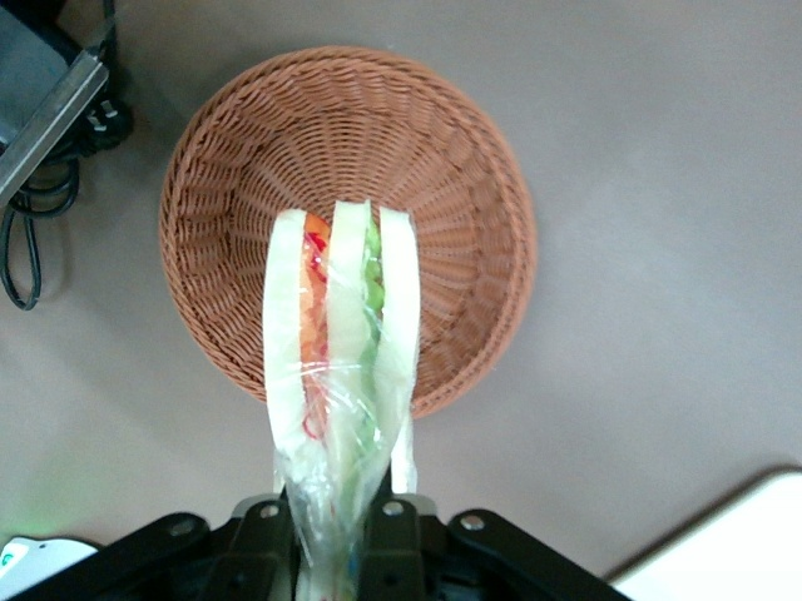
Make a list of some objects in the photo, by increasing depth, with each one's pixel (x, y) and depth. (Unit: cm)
1. brown wicker basket: [310, 129], 38.5 cm
2. black power plug: [108, 123], 39.2 cm
3. white plastic device: [748, 546], 46.2 cm

